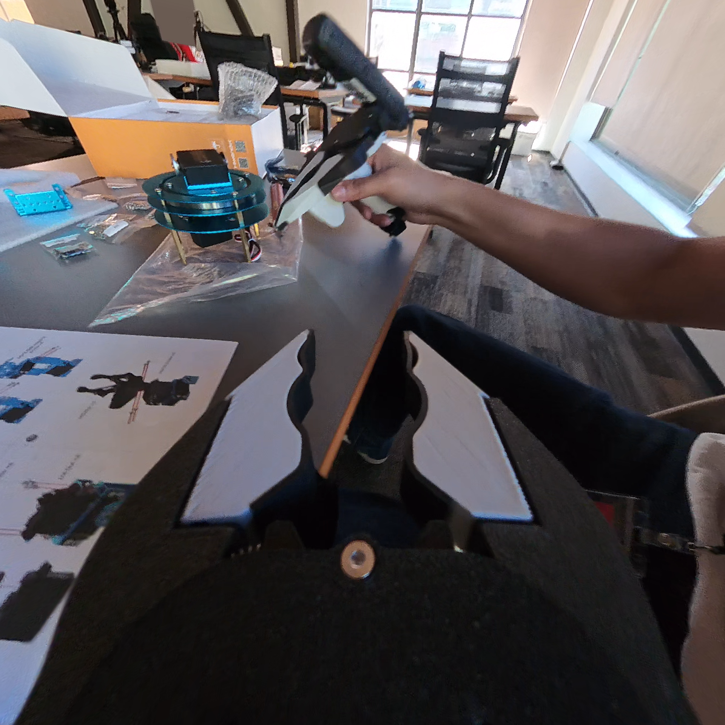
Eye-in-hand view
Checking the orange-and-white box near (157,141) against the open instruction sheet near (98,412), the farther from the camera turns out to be the orange-and-white box.
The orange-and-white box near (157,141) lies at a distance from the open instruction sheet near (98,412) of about 21.3 inches.
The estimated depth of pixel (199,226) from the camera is 11.9 inches.
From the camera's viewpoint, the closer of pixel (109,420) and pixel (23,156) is pixel (109,420).
